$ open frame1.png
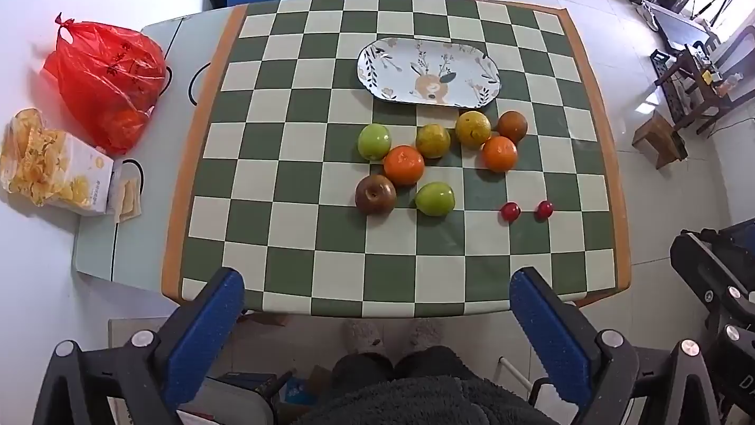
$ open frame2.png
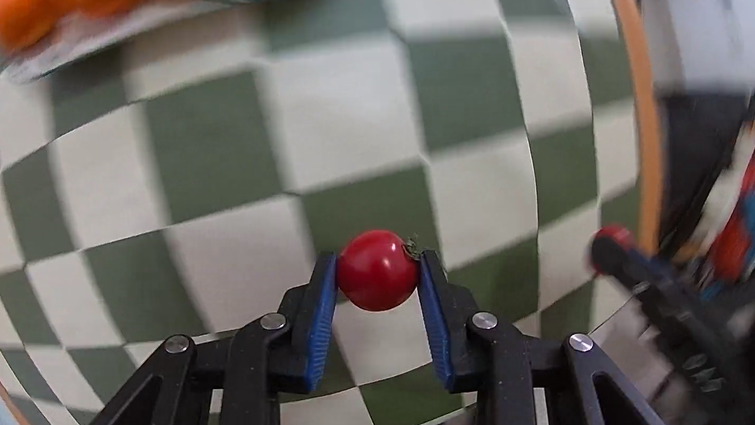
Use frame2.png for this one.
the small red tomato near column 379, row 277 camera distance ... 11.1cm
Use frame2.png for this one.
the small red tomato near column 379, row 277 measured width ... 2.8cm
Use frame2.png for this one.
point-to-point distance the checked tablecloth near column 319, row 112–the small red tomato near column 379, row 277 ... 10.1cm
